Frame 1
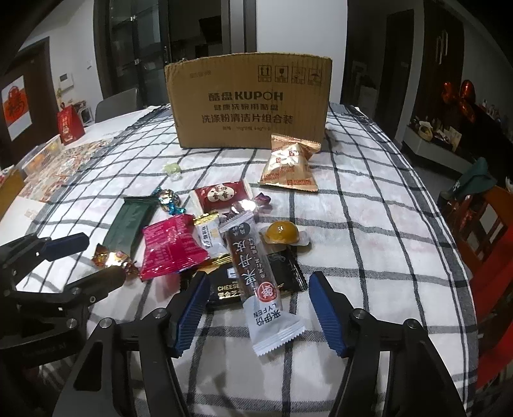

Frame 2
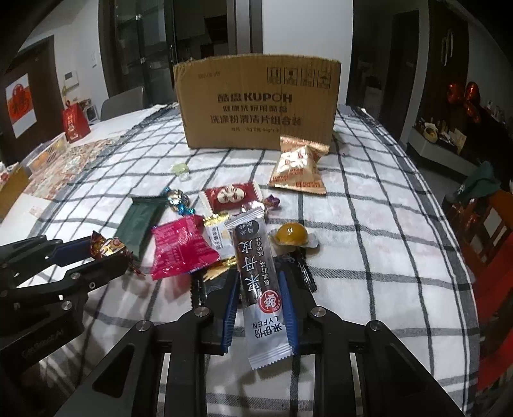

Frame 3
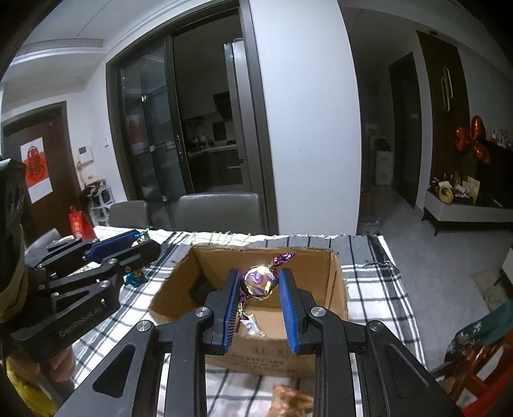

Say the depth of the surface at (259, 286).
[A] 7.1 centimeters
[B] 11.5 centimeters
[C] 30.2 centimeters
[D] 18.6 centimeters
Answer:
[B] 11.5 centimeters
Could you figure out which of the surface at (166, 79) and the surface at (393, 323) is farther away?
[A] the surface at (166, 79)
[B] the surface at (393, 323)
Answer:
[A] the surface at (166, 79)
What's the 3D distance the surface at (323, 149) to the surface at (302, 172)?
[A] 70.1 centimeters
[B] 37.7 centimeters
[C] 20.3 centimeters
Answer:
[C] 20.3 centimeters
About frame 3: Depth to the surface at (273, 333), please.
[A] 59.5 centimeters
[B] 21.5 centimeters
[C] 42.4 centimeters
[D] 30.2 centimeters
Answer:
[D] 30.2 centimeters
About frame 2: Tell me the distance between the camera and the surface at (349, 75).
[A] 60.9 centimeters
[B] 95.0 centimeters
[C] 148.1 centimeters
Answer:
[B] 95.0 centimeters
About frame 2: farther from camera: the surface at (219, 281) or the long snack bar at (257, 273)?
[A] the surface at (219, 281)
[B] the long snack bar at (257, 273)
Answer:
[A] the surface at (219, 281)
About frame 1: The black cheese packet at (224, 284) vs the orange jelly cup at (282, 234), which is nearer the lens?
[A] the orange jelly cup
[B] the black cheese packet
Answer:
[B] the black cheese packet
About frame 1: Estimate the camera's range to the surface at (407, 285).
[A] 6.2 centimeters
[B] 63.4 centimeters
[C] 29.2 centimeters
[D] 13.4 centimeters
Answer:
[D] 13.4 centimeters
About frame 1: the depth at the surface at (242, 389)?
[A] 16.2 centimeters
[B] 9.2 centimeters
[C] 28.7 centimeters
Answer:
[B] 9.2 centimeters
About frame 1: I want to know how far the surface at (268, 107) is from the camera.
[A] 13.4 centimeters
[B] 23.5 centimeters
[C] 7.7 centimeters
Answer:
[B] 23.5 centimeters
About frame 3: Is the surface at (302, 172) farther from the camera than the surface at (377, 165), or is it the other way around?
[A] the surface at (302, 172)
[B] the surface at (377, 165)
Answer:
[B] the surface at (377, 165)
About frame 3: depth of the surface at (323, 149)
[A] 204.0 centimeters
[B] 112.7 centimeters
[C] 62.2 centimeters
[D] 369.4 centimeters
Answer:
[B] 112.7 centimeters
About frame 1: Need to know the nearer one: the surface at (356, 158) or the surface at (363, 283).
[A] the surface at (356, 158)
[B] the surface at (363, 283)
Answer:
[B] the surface at (363, 283)
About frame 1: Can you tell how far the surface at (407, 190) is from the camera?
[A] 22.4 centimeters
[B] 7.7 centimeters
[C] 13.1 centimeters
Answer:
[A] 22.4 centimeters
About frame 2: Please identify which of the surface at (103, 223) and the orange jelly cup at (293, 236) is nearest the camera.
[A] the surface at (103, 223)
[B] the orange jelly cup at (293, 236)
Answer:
[B] the orange jelly cup at (293, 236)
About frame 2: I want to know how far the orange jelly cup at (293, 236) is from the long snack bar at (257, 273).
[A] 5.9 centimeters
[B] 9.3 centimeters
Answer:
[A] 5.9 centimeters
